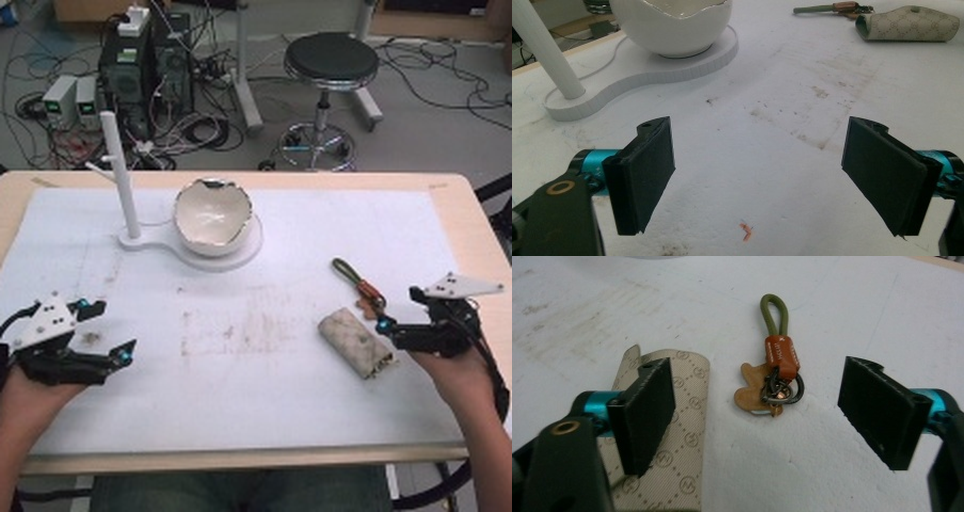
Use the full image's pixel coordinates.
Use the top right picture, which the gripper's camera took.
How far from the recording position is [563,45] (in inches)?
77.22

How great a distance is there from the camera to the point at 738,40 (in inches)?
14.09

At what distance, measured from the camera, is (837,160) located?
18.2cm

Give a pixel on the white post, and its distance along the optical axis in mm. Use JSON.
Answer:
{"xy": [544, 50], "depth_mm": 205}

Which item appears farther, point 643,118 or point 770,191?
point 643,118

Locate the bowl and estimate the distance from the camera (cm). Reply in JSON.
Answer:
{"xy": [672, 27], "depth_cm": 23.7}

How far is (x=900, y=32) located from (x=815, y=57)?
0.397ft

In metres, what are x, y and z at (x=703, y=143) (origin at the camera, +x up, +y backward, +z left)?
(-0.013, -0.203, 0.030)

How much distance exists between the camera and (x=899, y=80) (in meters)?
0.258

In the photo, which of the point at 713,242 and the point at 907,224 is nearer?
the point at 907,224

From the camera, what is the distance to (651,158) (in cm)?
8.5

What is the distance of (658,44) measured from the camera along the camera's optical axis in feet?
0.837

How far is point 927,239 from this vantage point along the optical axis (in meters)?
0.138

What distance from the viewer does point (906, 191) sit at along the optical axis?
0.235 ft

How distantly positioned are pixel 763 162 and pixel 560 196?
0.463 feet

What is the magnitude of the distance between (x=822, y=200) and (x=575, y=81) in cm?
25.6

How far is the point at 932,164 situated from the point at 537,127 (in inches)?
11.95

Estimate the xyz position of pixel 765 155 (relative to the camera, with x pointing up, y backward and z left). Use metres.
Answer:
(-0.022, -0.190, -0.022)
